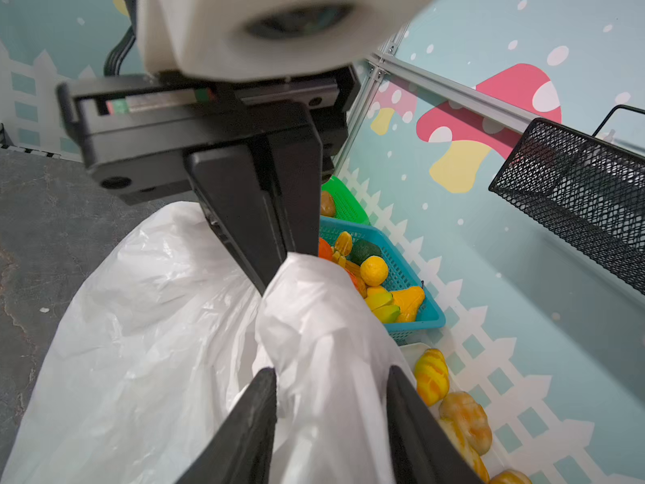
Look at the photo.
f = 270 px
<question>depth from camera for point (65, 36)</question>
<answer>Somewhere near 49 cm.</answer>
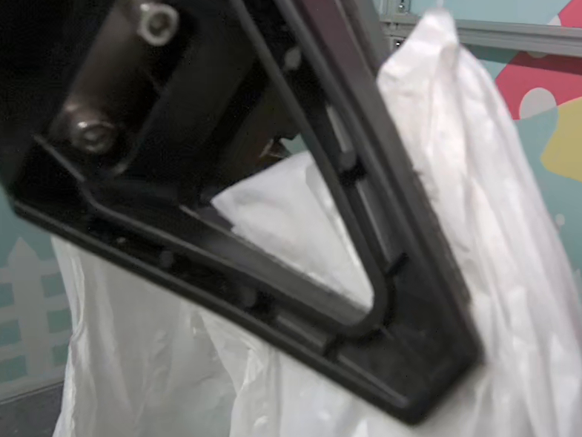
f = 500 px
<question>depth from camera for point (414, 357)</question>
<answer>Somewhere near 7 cm.</answer>
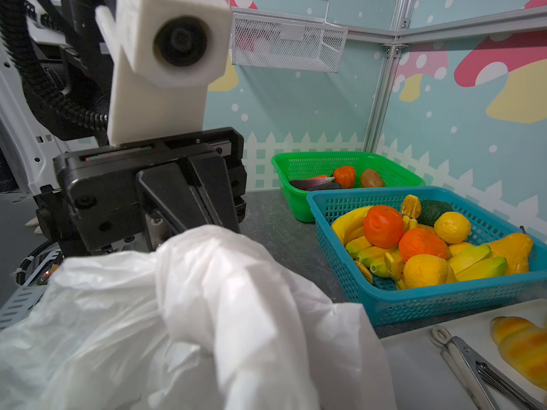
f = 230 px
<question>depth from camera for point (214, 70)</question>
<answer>Somewhere near 10 cm.</answer>
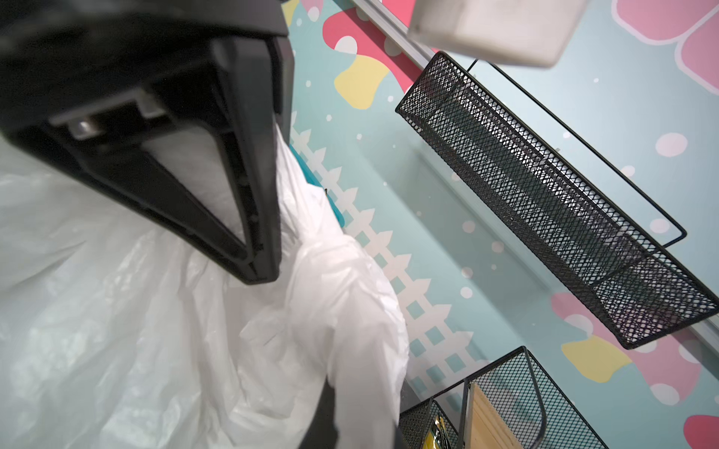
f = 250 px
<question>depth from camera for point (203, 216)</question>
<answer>Somewhere near 9 cm.</answer>
